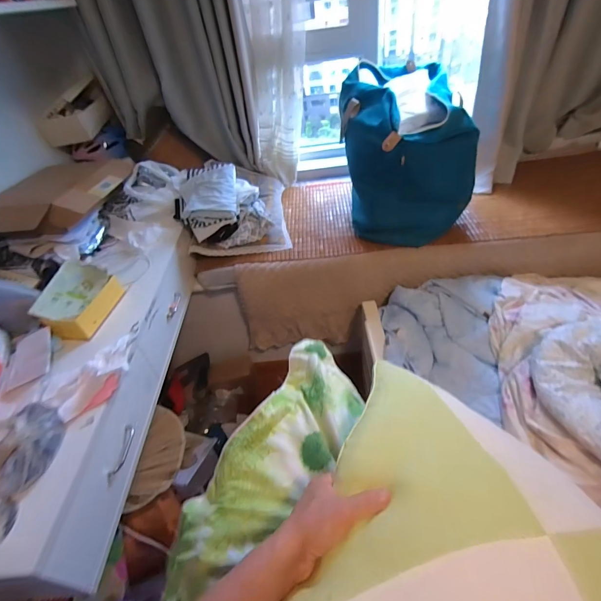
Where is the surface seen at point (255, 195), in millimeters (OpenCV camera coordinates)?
(-156, -379, 1189)

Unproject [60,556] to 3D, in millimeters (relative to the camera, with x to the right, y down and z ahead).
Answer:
(-385, 407, 601)

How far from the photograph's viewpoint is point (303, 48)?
1224mm

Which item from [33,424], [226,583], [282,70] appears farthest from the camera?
[282,70]

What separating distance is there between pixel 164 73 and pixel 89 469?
1.240 m

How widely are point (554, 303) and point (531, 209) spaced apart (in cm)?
37.3

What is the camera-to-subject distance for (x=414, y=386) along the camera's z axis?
0.494m

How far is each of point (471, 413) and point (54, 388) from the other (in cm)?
82.2

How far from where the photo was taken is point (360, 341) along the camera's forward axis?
1.442m

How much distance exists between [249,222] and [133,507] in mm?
936

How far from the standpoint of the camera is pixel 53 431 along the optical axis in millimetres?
664

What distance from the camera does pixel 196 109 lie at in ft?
4.208

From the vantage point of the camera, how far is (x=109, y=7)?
3.350 feet

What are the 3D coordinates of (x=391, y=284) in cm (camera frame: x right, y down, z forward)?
(32.3, -6.2, 119.4)

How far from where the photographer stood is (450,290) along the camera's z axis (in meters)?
1.127

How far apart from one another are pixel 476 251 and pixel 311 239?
570mm

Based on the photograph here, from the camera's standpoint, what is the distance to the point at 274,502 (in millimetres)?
471

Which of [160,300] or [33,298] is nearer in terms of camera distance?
[33,298]

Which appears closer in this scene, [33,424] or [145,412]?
[33,424]

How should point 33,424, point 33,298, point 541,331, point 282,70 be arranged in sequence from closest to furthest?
point 33,424 < point 33,298 < point 541,331 < point 282,70

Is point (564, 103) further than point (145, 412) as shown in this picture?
Yes

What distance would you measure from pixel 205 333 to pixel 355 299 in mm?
636

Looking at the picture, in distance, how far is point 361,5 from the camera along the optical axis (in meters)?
1.183
